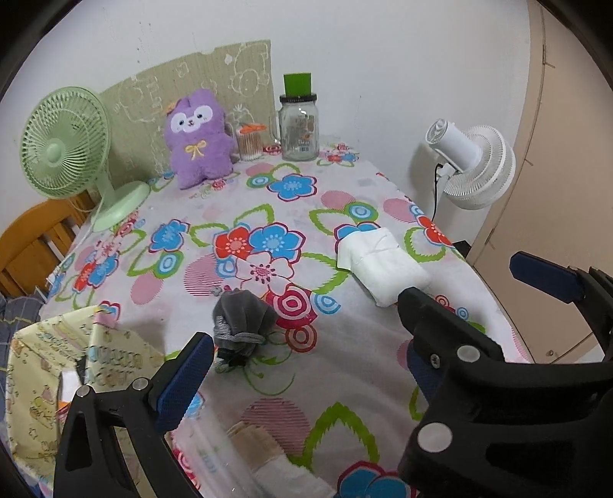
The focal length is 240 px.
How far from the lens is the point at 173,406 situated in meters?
0.07

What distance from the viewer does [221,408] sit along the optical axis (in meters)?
0.16

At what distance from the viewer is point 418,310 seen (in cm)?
8.1

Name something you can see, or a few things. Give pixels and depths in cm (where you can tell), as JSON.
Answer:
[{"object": "folded white cloth", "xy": [383, 264], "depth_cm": 23.0}, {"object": "purple plush", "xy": [199, 138], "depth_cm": 36.5}, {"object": "glass jar", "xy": [299, 126]}, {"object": "swab pot", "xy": [249, 142], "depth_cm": 44.1}, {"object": "green desk fan", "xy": [65, 145]}, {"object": "balled grey sock", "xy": [241, 317], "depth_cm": 17.8}]

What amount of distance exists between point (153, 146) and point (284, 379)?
0.59 metres

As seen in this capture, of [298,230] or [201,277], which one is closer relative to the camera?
[201,277]

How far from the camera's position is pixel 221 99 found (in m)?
0.41

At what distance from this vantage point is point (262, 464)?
0.413ft

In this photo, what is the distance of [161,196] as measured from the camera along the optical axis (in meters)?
0.41

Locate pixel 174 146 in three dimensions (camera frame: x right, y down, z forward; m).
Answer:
(-0.266, -0.241, 0.367)

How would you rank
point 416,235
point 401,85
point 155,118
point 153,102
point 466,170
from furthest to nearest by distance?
point 466,170 → point 401,85 → point 155,118 → point 153,102 → point 416,235

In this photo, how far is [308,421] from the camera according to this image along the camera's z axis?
159mm

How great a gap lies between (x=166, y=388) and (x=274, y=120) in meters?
0.59

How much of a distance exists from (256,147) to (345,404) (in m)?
0.50

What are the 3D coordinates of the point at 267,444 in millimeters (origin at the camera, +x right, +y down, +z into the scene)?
(-31, 131, 137)

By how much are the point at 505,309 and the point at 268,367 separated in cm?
138.8

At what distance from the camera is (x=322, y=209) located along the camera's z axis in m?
0.33

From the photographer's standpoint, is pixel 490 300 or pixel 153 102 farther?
pixel 153 102
